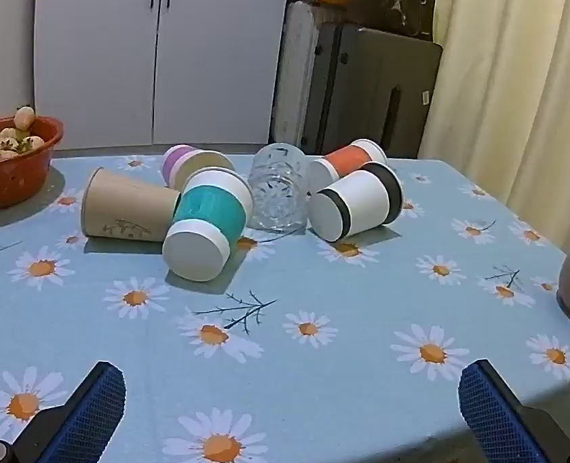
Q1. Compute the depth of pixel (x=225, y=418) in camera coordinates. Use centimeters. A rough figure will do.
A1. approximately 24 cm

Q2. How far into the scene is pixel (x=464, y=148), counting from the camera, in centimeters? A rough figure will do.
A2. approximately 129 cm

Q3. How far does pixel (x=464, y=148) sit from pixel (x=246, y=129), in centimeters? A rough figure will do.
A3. approximately 93 cm

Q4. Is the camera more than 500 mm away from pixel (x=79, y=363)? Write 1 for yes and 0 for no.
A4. 0

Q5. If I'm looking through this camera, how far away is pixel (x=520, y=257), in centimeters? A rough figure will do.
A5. approximately 48 cm

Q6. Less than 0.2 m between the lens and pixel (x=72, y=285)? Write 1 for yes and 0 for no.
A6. 0

